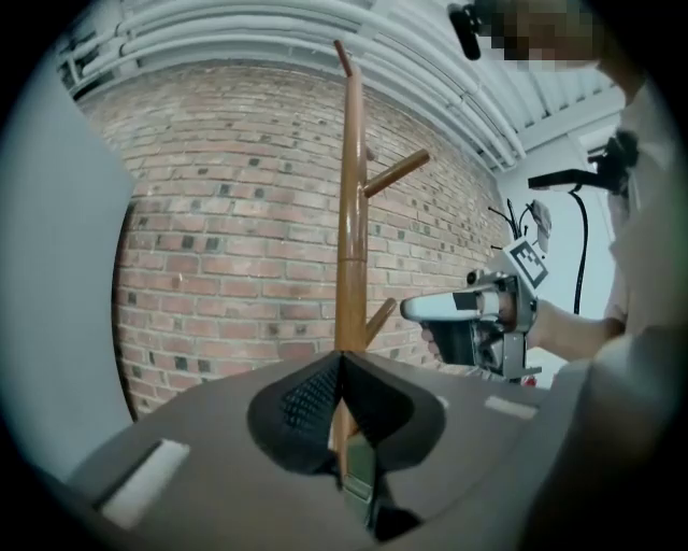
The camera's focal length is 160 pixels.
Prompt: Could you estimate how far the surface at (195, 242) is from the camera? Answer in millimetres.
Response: Roughly 369 mm.

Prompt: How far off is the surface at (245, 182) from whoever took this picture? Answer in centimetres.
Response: Roughly 43.1 cm.

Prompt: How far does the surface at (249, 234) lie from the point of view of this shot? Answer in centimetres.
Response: Roughly 43.0 cm.

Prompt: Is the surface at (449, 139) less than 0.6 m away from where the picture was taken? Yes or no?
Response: No.

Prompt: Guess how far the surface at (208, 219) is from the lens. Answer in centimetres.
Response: Roughly 38.6 cm.

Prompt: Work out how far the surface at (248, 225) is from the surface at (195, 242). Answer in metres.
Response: Roughly 0.169 m.

